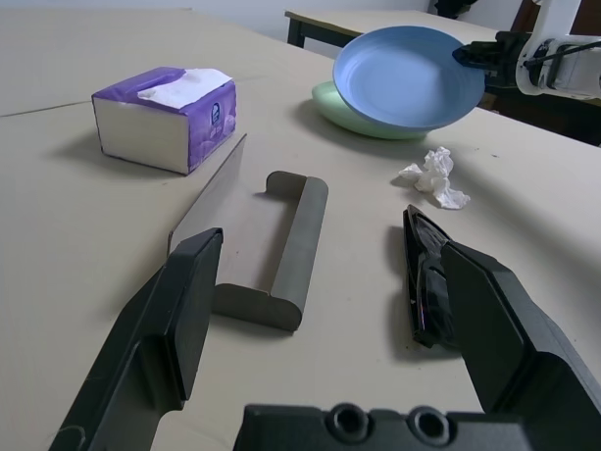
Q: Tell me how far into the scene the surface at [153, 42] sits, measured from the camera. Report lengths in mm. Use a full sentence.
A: The z-distance from the camera to the surface at [153, 42] is 740 millimeters.
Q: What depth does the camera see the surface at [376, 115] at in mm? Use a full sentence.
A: Measured from the camera, the surface at [376, 115] is 517 millimeters away.
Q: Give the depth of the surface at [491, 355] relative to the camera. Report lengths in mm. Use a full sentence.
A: From the viewpoint of this photo, the surface at [491, 355] is 92 millimeters away.
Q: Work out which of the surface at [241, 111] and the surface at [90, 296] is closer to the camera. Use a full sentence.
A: Of the surface at [241, 111] and the surface at [90, 296], nearest the camera position is the surface at [90, 296].
